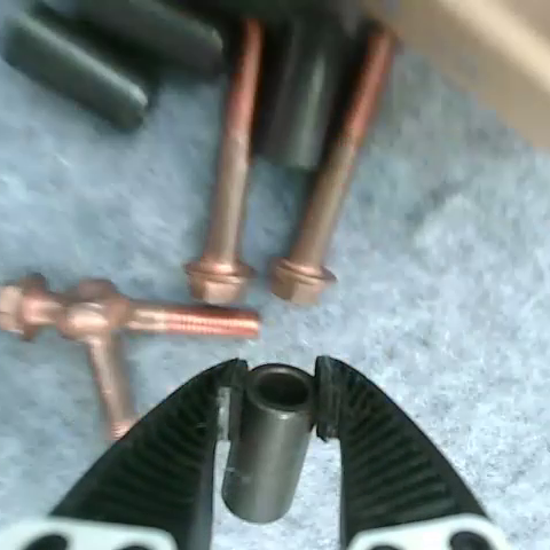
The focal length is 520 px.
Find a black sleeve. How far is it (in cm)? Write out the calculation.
Location: (266, 460)
Edge pixels: (229, 437), (306, 449)
Apparent size = √((306 − 229)² + (449 − 437)²) = 78 px
Physical size ≈ 1.8 cm
Depth = focal length × physical size / apparent size = 520 × 1.8 / 78 = 12.0 cm
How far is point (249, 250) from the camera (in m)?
0.154
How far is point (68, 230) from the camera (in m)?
0.151
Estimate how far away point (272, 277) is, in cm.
15.6
